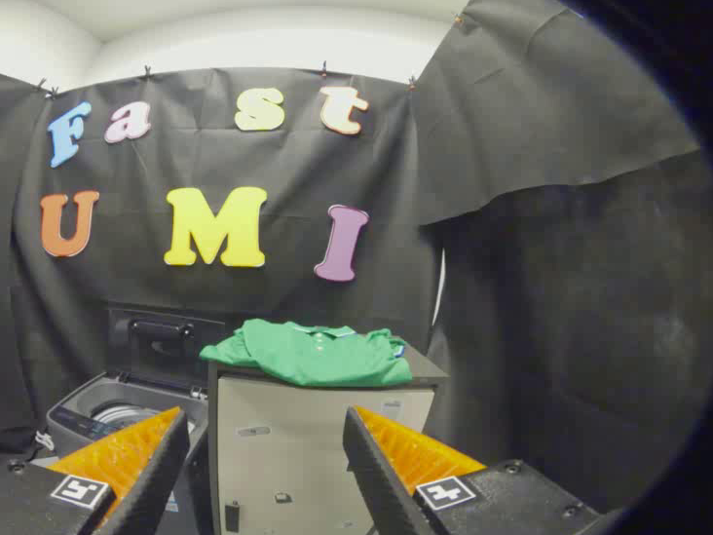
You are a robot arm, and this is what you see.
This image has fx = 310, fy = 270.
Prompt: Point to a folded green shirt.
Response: x=313, y=353

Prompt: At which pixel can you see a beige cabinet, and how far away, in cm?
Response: x=303, y=472, 47.3 cm

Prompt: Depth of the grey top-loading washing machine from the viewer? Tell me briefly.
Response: Estimated at 54.2 cm.

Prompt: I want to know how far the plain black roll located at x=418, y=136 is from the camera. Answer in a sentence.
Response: I don't see any plain black roll in this image.

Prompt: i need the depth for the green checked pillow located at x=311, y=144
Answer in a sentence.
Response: I'd need a view that shows the green checked pillow, and this one doesn't.

